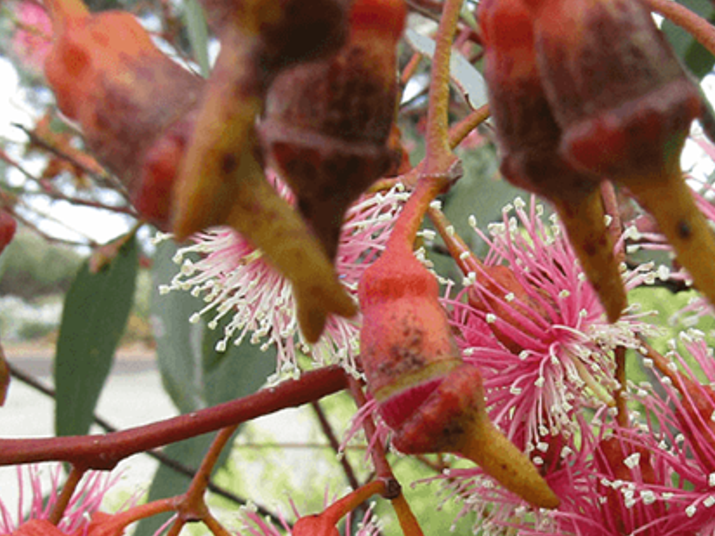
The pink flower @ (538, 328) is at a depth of 14.7 centimetres.
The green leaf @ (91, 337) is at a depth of 24.1 centimetres.
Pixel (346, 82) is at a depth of 9.0 centimetres.
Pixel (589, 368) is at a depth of 14.7 centimetres.
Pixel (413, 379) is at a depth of 10.6 centimetres.
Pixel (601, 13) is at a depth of 8.8 centimetres.
